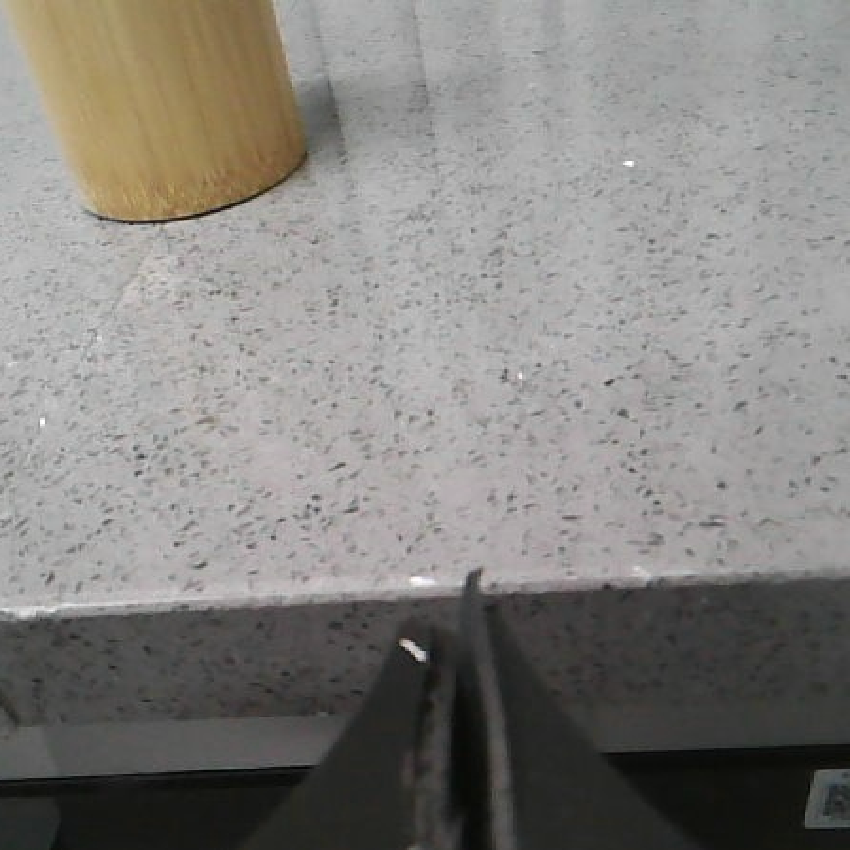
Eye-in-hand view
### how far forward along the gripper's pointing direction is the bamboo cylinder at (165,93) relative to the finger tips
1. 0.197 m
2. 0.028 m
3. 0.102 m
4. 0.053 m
1. 0.197 m

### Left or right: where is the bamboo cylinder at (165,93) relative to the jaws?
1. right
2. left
2. left

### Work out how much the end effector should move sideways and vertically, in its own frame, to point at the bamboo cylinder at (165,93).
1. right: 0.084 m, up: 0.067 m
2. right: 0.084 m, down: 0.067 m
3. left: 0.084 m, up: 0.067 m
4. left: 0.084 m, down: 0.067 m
3. left: 0.084 m, up: 0.067 m

